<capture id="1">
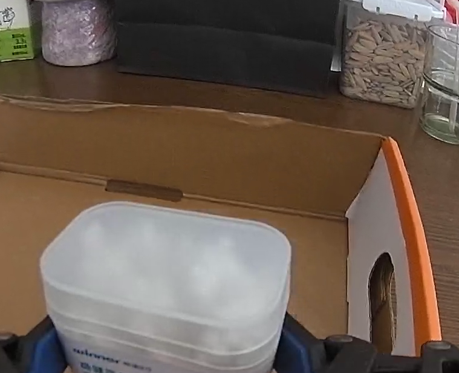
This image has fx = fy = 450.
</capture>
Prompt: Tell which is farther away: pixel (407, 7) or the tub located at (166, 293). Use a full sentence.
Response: Checking pixel (407, 7) against the tub located at (166, 293), the farther from the camera turns out to be pixel (407, 7).

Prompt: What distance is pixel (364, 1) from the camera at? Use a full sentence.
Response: The depth of pixel (364, 1) is 42.6 cm.

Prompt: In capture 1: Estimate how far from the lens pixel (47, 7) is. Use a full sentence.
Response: In camera coordinates, pixel (47, 7) has a depth of 50.9 cm.

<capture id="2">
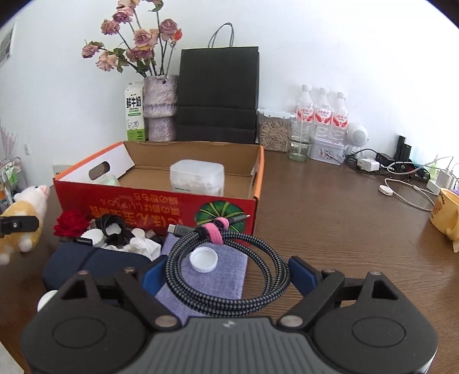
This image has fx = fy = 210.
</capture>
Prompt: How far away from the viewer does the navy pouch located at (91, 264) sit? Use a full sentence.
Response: The navy pouch located at (91, 264) appears at a camera distance of 17.6 cm.

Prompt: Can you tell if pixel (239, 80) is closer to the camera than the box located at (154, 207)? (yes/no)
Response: no

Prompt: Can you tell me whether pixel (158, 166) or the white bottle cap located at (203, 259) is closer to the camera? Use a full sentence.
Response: When pixel (158, 166) and the white bottle cap located at (203, 259) are compared by distance to the camera, the closer is the white bottle cap located at (203, 259).

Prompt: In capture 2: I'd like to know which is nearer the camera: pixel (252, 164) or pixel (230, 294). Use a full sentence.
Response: Of pixel (252, 164) and pixel (230, 294), the shallower in depth is pixel (230, 294).

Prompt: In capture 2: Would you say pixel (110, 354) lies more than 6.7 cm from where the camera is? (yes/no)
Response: no

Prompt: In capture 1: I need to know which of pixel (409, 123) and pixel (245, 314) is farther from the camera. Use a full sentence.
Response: Checking pixel (409, 123) against pixel (245, 314), the farther from the camera turns out to be pixel (409, 123).

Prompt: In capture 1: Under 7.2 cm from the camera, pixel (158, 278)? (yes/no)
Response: no

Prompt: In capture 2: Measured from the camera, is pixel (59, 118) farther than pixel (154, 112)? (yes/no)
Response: yes

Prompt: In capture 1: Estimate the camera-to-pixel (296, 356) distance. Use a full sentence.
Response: Pixel (296, 356) has a depth from the camera of 10.2 cm.

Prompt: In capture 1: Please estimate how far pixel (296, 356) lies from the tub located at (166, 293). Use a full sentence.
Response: Measured in 3D, the distance from pixel (296, 356) to the tub located at (166, 293) is 3.5 cm.

